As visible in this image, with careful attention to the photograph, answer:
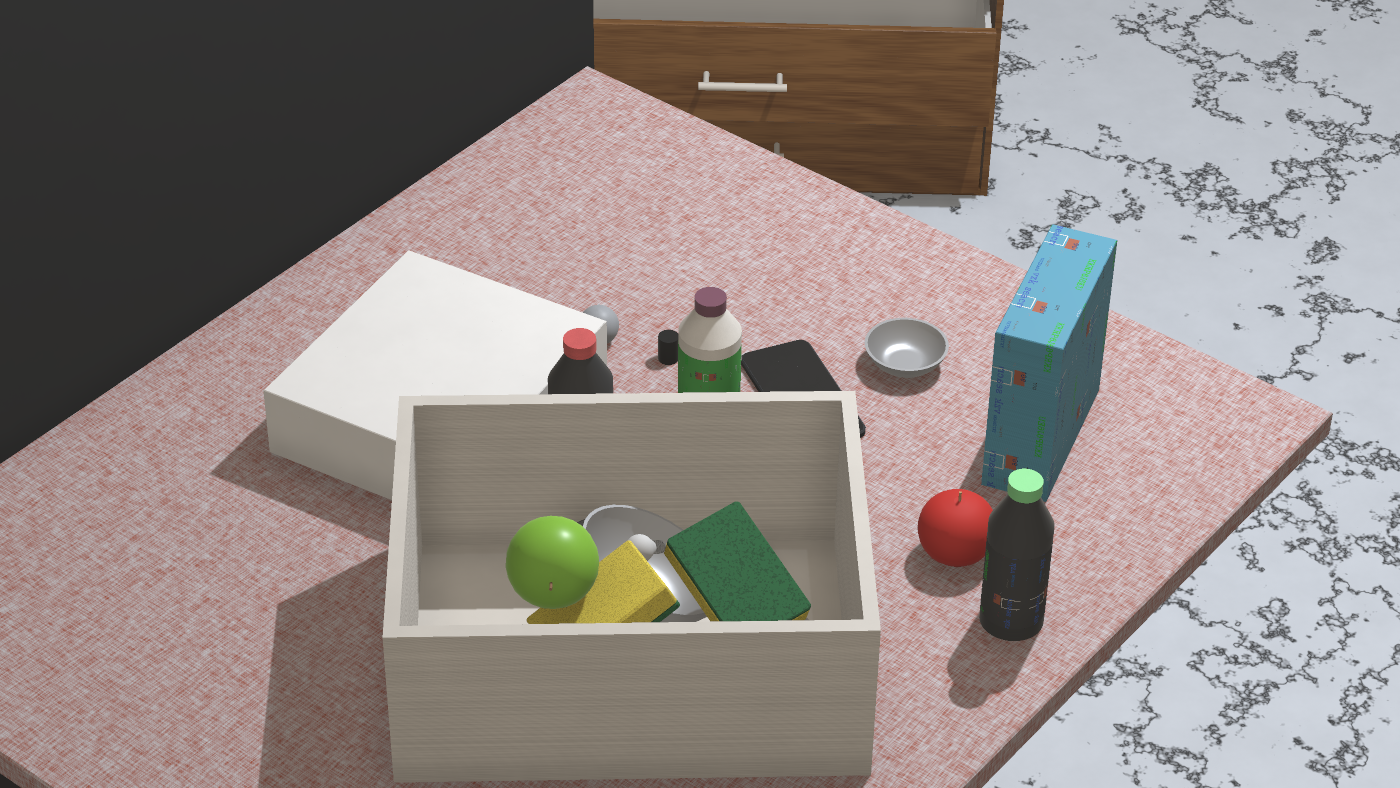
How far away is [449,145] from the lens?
3.25m

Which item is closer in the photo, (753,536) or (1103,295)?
(753,536)

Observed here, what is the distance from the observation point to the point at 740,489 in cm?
277.2

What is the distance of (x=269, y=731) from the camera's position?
103.53 inches

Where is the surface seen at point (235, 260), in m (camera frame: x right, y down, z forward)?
(-0.457, -0.131, 3.045)

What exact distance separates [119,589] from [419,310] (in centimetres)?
40.3

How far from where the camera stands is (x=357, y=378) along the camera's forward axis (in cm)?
286.9

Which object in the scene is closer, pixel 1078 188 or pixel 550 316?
pixel 550 316

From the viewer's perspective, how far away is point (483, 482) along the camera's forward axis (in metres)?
2.76

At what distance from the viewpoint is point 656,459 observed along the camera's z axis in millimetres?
2746

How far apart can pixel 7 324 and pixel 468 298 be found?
43.5cm

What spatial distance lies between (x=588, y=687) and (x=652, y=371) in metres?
0.55

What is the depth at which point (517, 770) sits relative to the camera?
258.1 centimetres

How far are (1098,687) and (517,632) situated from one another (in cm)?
133.0

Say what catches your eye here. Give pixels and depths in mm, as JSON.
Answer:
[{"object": "bowl", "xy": [906, 346], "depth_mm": 3028}, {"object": "bulb", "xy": [647, 545], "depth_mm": 2623}]

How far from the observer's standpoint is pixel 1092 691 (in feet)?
11.96

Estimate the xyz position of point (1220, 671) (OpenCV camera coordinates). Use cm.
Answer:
(61.8, 33.0, 367.3)

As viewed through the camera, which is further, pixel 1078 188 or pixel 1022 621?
pixel 1078 188
